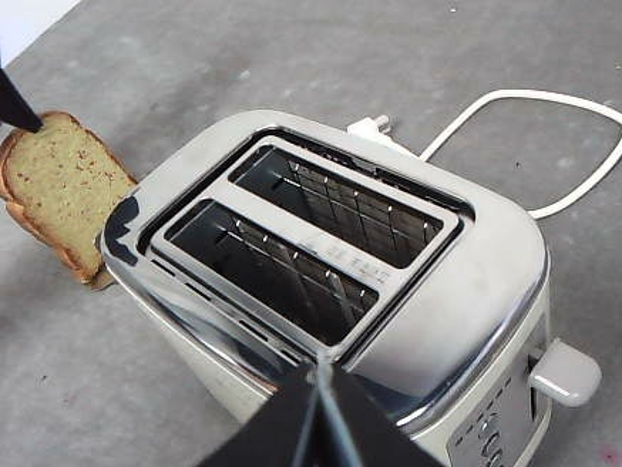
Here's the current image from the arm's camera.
is the camera less than 30 cm away from the spot at pixel (33, 359)
Answer: No.
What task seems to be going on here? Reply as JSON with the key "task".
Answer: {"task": "putting a slice of bread into a toaster"}
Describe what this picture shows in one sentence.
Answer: A two-slot toaster with a shiny metal top sits on a grey surface, with a slice of bread to its left and black gripper parts in view.
Tell me the distance from the viewpoint to the toaster located at (333, 266). Round it.
Answer: 32 cm.
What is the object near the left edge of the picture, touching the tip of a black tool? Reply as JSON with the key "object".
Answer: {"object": "slice of bread"}
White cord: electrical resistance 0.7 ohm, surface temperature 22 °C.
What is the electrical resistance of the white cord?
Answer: The white cord's electrical resistance is 0.7 ohm.
